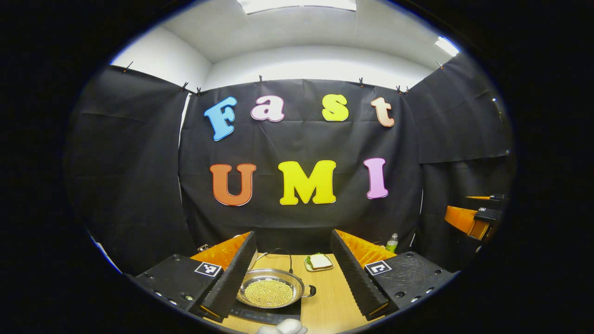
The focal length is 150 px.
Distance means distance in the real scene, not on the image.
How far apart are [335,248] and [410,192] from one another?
1.005m

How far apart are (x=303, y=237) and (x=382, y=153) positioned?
2.598ft

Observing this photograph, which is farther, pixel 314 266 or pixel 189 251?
pixel 189 251

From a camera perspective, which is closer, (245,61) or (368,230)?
(368,230)

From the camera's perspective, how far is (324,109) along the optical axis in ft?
3.089

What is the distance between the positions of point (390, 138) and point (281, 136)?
742 mm

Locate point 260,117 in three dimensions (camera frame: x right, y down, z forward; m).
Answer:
(-0.244, -0.393, 0.935)

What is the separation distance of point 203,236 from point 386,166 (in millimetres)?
1389

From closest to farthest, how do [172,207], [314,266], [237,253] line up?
[237,253] → [314,266] → [172,207]

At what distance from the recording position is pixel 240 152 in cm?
90.5

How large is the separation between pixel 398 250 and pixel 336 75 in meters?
1.625

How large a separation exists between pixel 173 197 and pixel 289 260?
2.832ft

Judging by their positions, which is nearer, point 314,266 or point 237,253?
point 237,253

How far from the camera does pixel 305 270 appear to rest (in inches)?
22.84

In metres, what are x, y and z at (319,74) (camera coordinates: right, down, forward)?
(0.201, -0.891, 1.001)

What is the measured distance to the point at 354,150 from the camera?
35.03 inches

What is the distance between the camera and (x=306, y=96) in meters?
0.950

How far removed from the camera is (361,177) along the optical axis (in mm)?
861

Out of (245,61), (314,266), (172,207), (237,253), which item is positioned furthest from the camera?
(245,61)

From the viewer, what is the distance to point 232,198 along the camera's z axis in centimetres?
85.3

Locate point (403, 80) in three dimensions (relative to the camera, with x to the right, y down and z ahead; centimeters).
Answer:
(112.7, -103.9, 96.1)

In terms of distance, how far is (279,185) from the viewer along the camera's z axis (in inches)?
34.76

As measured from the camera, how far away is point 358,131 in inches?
35.75
